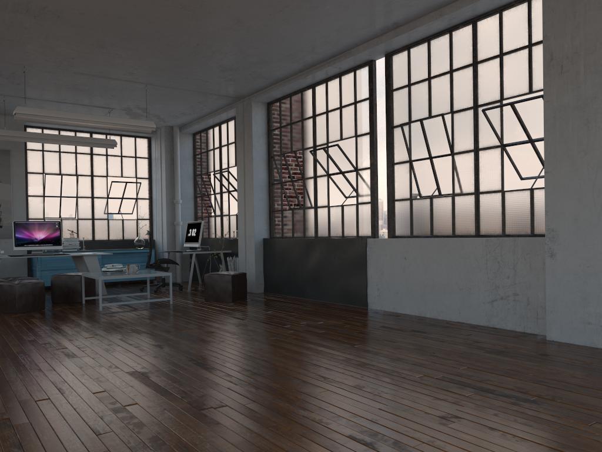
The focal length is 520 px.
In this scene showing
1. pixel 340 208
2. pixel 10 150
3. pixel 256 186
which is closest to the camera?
pixel 340 208

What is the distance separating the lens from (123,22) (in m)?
5.59

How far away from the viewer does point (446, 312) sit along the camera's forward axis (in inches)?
222

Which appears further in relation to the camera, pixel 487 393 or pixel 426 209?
pixel 426 209

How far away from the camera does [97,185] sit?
10.9 meters

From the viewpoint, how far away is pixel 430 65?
5.93 metres

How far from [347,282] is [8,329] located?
13.1ft

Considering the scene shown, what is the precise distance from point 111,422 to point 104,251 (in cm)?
814

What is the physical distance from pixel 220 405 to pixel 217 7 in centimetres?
405

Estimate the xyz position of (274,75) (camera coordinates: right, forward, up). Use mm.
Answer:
(-378, 7527, 2388)

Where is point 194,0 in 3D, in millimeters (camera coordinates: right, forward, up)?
(-1039, 5101, 2349)

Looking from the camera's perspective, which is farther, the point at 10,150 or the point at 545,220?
the point at 10,150

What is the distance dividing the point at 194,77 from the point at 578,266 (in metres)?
5.68

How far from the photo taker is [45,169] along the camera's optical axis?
407 inches

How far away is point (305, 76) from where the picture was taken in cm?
735

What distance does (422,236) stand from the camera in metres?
6.03

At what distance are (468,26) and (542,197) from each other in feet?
6.62

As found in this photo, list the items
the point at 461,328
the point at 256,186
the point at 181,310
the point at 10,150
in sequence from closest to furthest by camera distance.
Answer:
the point at 461,328
the point at 181,310
the point at 256,186
the point at 10,150

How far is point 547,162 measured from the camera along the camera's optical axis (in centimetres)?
450

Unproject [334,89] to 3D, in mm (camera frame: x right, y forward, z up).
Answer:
(476, 7335, 2128)

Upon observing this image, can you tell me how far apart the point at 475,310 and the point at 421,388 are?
2394 mm

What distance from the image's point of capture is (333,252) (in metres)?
7.19

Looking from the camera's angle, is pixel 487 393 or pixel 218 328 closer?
pixel 487 393
